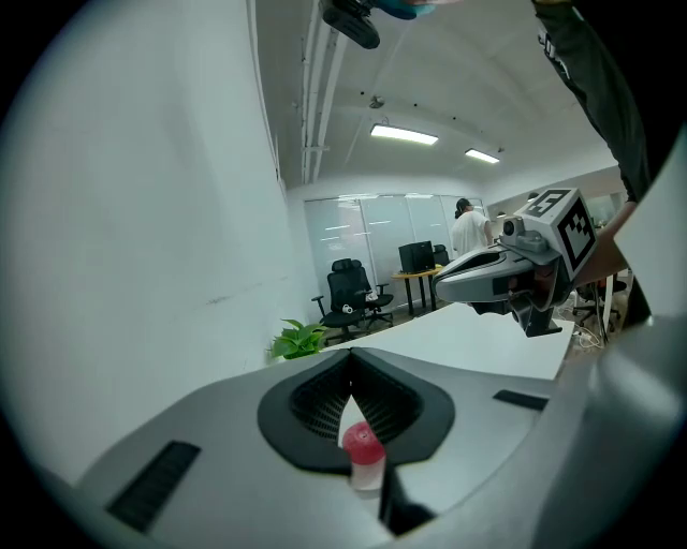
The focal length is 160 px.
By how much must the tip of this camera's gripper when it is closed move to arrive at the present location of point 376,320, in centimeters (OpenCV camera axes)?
(52.5, 74.7, 259.8)

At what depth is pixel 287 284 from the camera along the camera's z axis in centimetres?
108.6

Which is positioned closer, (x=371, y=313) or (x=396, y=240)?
(x=371, y=313)

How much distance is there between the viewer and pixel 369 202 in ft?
9.930

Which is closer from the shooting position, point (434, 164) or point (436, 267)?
point (436, 267)

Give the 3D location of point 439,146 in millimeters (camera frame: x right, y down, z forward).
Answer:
(2166, -2948, 2830)

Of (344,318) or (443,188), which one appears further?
(443,188)

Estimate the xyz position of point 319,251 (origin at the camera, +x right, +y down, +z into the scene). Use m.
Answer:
(-0.461, -0.400, 2.819)

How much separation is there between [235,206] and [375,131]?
7.904 feet

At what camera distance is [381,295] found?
9.054ft

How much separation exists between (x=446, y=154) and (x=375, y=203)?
2466 millimetres

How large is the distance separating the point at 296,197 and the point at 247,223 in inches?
101.86

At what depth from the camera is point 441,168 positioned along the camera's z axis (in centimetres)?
341.4

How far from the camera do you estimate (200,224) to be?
0.209 meters

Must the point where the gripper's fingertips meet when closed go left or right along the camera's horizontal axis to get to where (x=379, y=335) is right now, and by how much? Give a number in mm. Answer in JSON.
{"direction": "right", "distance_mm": 147}

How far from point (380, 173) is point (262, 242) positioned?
3.332m

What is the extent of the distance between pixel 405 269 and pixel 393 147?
2628mm

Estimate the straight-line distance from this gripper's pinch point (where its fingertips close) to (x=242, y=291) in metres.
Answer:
0.347

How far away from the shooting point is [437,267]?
262.6cm

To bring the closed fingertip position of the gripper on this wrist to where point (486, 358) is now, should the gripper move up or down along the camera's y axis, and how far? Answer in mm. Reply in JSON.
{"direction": "down", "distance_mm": 194}

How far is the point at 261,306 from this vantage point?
46.1 cm

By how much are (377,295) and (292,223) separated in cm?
194.5

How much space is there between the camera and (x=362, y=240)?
9.867 ft

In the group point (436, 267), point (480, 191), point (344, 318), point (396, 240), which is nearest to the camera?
point (344, 318)

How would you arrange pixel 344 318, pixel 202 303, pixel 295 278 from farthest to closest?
pixel 344 318 > pixel 295 278 > pixel 202 303

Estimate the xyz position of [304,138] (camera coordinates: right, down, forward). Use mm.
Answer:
(-496, -1637, 1584)

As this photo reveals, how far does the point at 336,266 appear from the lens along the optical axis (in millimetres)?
2438
